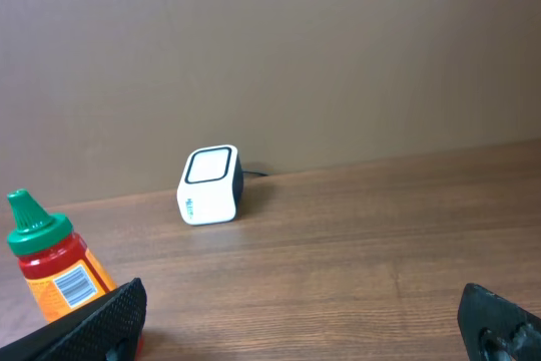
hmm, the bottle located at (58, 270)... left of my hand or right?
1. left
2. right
1.
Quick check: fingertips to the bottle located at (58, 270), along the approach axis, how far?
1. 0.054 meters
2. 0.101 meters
1.
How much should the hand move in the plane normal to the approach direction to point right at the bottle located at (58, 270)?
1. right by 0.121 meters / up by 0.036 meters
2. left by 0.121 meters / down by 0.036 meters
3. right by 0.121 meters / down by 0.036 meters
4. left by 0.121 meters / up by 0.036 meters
2.
